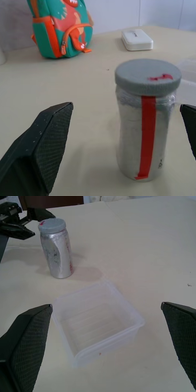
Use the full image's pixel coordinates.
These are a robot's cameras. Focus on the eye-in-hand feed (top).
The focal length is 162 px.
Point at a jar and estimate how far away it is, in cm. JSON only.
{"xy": [146, 139], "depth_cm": 12.5}
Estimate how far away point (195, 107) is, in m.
0.091
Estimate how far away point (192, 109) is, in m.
0.088
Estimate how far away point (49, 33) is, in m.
0.417
